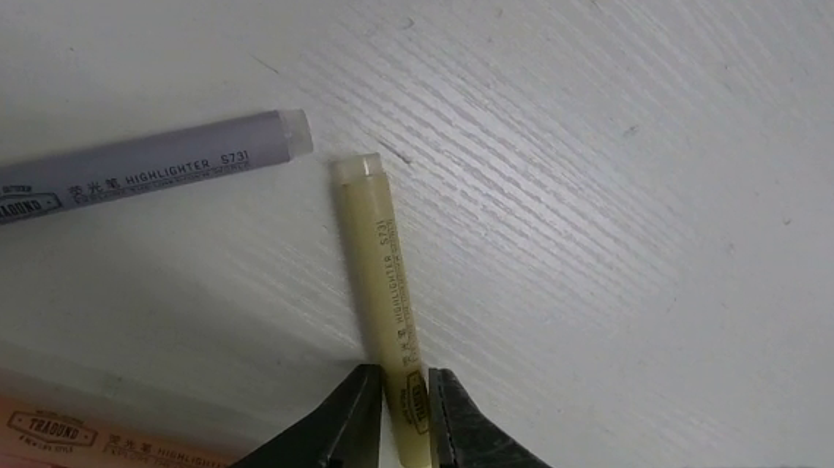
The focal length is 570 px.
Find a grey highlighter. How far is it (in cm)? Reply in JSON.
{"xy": [130, 176], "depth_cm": 11.9}
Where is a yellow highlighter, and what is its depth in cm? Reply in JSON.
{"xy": [375, 249], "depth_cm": 13.9}
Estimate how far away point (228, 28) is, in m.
0.124
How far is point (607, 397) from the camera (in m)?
0.174
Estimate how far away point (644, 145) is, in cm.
15.8
